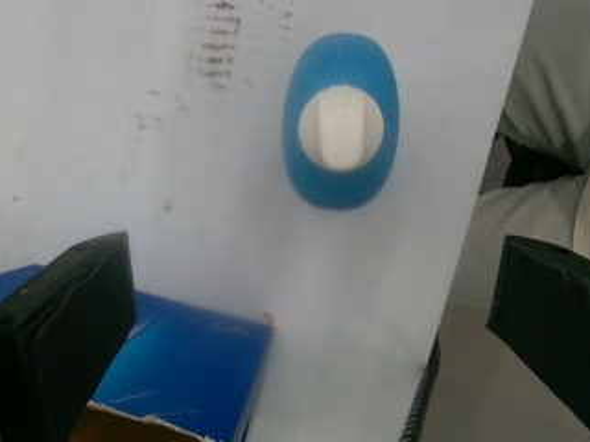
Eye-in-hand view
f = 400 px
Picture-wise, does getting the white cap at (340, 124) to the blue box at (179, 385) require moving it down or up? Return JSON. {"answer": "down"}
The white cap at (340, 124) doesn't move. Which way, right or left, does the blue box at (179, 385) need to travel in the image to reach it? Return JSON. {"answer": "right"}
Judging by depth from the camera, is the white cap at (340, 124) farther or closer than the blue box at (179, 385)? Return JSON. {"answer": "closer"}
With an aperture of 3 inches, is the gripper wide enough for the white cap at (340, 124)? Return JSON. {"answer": true}
